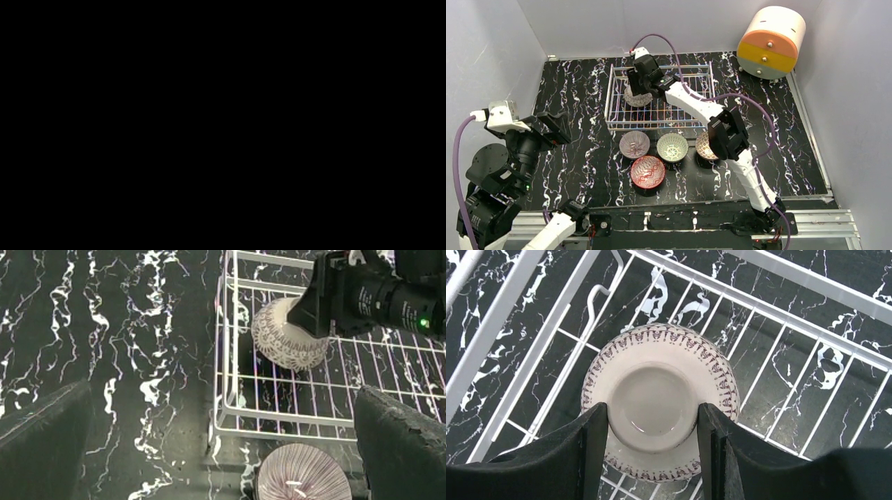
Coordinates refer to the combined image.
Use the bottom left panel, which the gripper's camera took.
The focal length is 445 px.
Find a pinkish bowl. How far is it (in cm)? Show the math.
Location: (302, 491)
Endpoints: (256, 493), (351, 493)
Size in pixels = 351 − 256 = 95 px
Real size ≈ 11.0 cm
Depth = focal length × real size / size in pixels = 445 × 11.0 / 95 = 51.5 cm
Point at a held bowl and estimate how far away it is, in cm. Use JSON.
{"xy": [286, 340], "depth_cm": 58.9}
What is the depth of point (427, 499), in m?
0.094
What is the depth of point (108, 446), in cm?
53.8
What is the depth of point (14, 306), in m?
0.634
